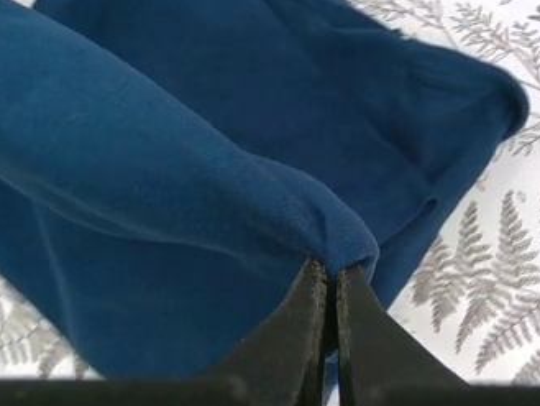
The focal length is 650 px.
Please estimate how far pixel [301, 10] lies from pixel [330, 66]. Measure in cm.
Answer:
3.2 cm
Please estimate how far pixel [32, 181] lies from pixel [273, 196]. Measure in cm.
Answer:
7.4 cm
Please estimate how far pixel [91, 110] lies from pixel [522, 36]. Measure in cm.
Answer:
21.2 cm
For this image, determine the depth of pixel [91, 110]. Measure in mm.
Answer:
182 mm
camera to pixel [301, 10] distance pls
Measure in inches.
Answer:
11.9 in
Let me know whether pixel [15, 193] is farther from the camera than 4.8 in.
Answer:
yes
